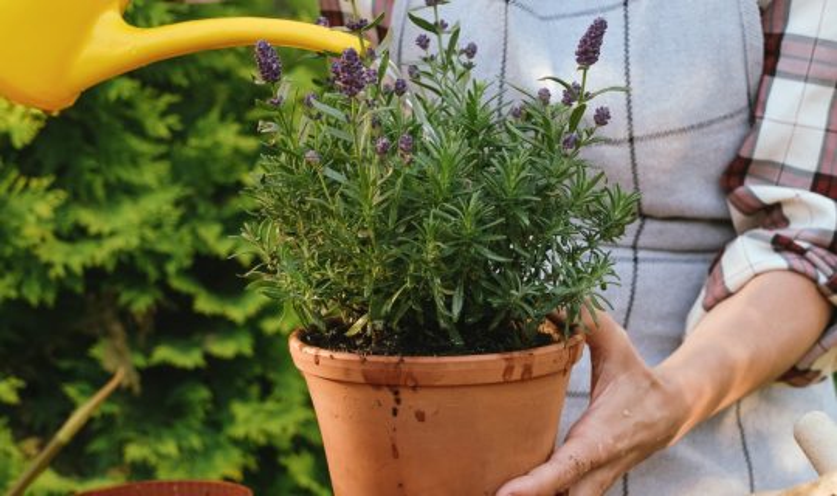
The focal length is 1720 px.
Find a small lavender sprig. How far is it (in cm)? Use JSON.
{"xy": [591, 44], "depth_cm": 104.9}
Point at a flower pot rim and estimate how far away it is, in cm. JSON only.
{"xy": [434, 366], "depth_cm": 103.4}
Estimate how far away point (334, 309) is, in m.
1.09
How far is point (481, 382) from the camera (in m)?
1.04
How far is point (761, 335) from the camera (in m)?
1.38
